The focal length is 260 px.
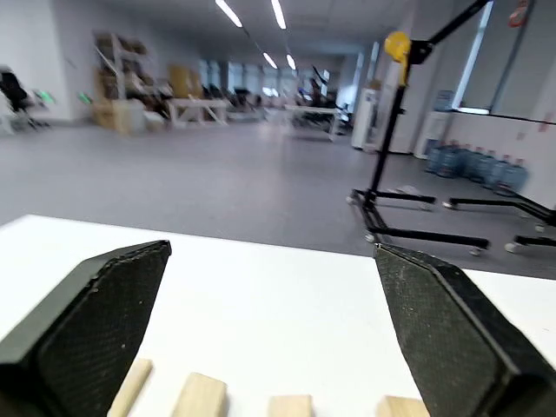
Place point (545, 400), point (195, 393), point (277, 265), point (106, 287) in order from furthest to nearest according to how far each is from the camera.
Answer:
point (277, 265), point (195, 393), point (106, 287), point (545, 400)

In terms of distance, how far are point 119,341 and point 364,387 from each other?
25.9 cm

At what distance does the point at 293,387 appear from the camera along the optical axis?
0.252 m

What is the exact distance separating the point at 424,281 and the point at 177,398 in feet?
0.804

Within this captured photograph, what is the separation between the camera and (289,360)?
0.907ft

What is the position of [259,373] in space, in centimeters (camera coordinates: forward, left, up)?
(26.1, 1.8, -14.4)

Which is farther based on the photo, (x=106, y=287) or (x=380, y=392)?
(x=380, y=392)

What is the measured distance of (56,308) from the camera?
0.172 ft

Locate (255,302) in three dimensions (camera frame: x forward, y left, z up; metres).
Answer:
(0.347, 0.029, -0.100)

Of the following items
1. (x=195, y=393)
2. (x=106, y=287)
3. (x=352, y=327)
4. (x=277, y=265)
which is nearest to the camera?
(x=106, y=287)

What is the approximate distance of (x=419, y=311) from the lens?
0.231ft

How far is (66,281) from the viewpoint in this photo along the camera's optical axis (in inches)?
2.36

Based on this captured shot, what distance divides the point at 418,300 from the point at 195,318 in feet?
0.966

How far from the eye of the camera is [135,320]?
0.074 meters

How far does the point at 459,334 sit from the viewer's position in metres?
0.057

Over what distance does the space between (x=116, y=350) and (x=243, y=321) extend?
10.44 inches

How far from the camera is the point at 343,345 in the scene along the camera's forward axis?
29.8 cm

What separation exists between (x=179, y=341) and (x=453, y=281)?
11.39 inches

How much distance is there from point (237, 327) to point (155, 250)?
0.816ft

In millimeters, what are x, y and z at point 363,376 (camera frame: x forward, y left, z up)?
(266, -86, -150)

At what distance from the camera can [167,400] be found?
0.230 m
